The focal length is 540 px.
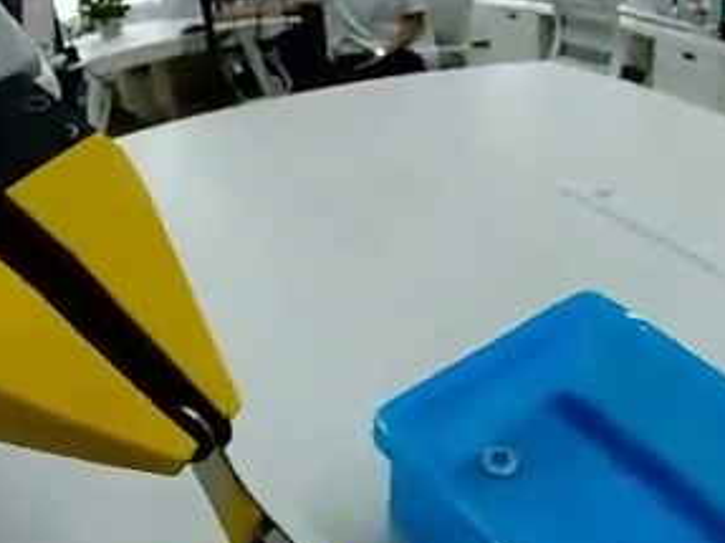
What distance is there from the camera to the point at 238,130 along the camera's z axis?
0.613 meters

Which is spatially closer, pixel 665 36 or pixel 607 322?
pixel 607 322

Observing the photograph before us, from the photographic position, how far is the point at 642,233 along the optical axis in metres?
0.378

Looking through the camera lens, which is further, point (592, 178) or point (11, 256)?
point (592, 178)

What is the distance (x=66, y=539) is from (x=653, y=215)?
1.511ft

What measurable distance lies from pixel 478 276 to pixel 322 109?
420mm

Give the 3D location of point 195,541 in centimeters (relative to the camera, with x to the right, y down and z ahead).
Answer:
(-6.1, 10.3, 17.6)

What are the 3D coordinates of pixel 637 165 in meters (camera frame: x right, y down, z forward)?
(0.294, -0.112, 0.501)

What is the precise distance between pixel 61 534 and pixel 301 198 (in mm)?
320

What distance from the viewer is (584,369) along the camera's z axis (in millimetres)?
224

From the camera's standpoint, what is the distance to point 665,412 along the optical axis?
0.191 metres

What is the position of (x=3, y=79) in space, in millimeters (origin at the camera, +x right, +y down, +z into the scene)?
(-58, -33, 70)

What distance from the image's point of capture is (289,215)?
0.407 meters

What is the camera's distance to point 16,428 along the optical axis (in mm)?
54

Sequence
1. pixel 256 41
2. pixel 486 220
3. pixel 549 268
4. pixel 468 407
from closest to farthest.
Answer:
pixel 468 407 → pixel 549 268 → pixel 486 220 → pixel 256 41

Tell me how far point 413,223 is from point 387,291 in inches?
3.55

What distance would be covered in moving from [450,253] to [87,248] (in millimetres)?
305

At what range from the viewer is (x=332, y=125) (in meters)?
0.605

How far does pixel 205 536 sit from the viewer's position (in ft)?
0.585

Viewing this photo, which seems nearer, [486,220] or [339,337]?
[339,337]

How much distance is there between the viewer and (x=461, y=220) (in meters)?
0.394

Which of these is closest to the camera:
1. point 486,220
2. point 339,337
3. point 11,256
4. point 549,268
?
point 11,256
